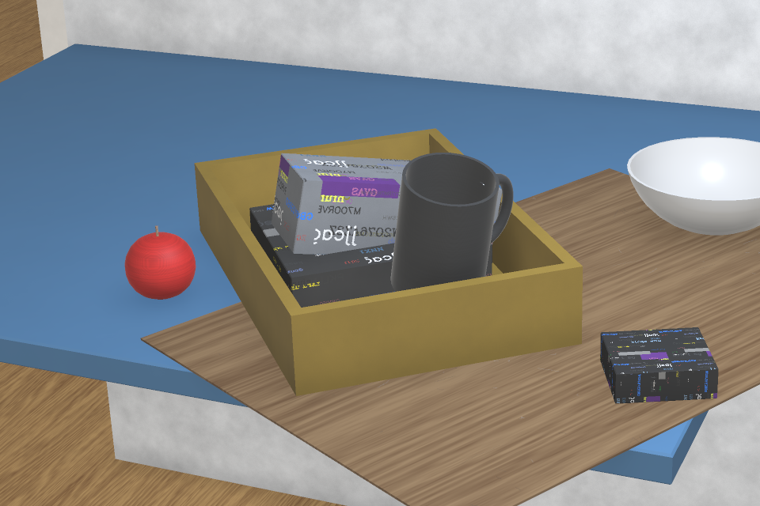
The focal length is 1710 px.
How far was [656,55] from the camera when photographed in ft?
6.787

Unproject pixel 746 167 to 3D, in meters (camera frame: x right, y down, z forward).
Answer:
(0.383, -0.090, 1.783)

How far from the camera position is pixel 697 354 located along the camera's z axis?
1414 millimetres

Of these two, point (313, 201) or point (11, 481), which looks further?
point (11, 481)

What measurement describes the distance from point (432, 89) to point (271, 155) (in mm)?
464

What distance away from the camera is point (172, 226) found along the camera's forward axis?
5.850ft

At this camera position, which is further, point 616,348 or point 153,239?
point 153,239

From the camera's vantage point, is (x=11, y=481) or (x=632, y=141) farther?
(x=11, y=481)

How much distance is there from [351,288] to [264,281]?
0.091 meters

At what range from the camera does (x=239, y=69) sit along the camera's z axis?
2265mm

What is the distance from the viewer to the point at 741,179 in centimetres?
178.2

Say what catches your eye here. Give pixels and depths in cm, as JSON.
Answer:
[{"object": "box", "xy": [658, 365], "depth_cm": 139.8}, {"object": "mug", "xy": [444, 228], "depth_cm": 143.0}]

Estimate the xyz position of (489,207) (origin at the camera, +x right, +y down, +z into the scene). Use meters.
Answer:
(0.092, -0.038, 1.437)

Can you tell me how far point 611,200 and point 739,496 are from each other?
25.27 inches

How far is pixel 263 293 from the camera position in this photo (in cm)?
149.8

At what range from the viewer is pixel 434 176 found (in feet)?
4.895

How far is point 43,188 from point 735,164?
754mm

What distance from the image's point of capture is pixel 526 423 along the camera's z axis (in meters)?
1.377
